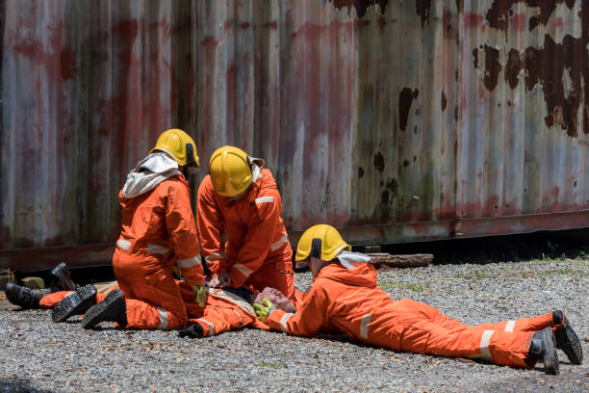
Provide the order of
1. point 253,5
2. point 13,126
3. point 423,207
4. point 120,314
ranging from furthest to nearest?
point 423,207 → point 253,5 → point 13,126 → point 120,314

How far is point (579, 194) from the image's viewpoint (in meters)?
23.4

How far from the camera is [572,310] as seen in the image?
1490cm

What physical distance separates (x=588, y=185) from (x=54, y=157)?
421 inches

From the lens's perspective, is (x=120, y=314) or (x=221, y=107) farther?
(x=221, y=107)

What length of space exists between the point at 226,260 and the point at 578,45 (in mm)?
11048

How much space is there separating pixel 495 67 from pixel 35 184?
8511 millimetres

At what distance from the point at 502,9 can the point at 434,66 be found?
1.79 metres

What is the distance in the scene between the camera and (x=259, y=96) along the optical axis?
17.4 m

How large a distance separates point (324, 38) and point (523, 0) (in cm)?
446

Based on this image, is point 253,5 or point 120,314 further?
point 253,5

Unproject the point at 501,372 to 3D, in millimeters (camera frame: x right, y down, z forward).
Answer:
(1293, 1095, 10437)

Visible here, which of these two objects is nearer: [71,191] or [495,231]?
[71,191]

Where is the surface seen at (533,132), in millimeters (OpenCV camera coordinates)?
(3206, -858, 22437)

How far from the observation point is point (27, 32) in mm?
14500

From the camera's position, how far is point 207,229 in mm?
13219

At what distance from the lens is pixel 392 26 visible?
19625mm

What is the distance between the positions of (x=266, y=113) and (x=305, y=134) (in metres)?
0.83

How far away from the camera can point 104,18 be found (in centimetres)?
1527

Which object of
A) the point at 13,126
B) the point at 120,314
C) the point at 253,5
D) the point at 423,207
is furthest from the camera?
the point at 423,207

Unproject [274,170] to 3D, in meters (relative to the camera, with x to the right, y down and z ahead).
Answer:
(-0.21, -0.27, 17.75)

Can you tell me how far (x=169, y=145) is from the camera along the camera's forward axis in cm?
1285

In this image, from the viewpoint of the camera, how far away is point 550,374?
10.3 m
